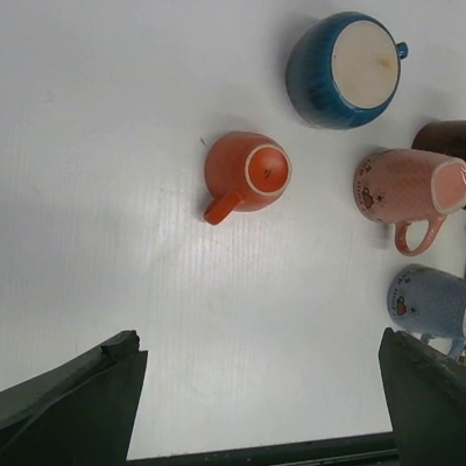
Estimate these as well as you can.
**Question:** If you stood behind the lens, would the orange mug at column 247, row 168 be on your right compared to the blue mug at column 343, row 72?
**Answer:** No

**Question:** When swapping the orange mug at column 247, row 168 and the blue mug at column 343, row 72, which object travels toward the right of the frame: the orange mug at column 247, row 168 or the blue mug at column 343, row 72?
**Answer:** The orange mug

